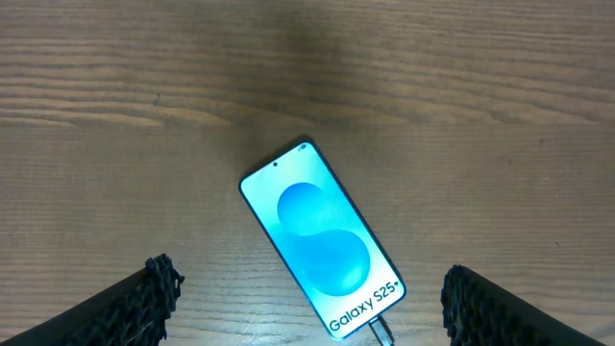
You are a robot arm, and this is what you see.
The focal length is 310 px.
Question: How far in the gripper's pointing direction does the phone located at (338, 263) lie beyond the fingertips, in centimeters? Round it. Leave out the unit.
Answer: 13

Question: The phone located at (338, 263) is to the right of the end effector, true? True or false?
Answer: True

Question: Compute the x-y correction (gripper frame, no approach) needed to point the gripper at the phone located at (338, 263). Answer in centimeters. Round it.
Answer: 2 right and 11 down

